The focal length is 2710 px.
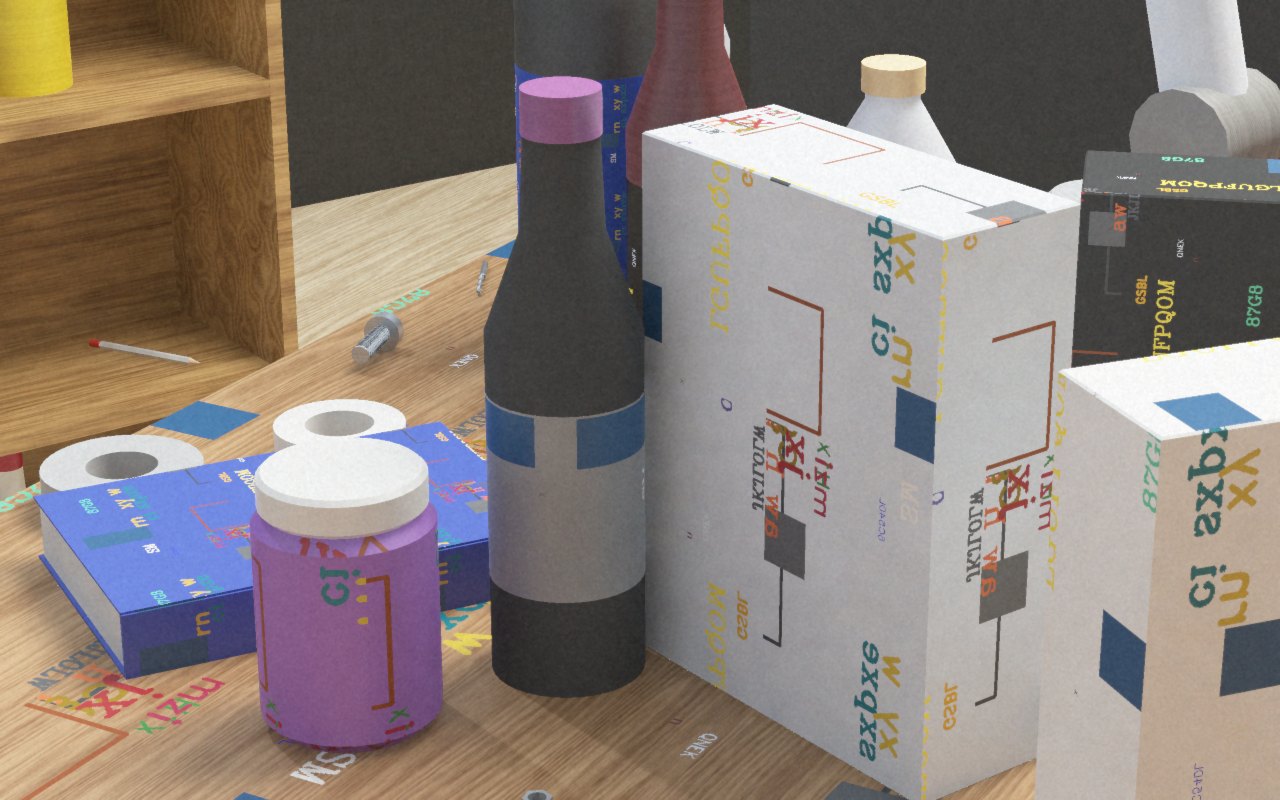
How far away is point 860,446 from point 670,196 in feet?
0.408

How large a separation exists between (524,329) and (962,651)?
0.196 m

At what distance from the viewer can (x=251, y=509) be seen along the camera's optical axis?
112.9cm

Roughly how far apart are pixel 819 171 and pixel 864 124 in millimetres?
320

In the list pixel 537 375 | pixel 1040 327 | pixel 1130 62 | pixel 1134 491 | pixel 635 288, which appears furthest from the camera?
pixel 1130 62

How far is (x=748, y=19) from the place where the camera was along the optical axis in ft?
14.626

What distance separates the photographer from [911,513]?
0.921 meters

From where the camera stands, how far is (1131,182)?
109.2 cm

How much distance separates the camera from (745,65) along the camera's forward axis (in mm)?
4483

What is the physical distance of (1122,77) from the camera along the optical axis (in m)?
1.677

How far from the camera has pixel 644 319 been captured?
1.022 meters

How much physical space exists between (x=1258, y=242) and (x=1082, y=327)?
0.078 metres

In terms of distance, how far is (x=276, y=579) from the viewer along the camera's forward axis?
38.14 inches

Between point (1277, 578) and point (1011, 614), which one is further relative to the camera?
point (1011, 614)

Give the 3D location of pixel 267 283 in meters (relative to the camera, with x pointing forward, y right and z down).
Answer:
(2.553, -0.351, -0.110)

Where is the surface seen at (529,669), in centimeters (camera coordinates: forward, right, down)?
(103.1, -4.2, 10.3)
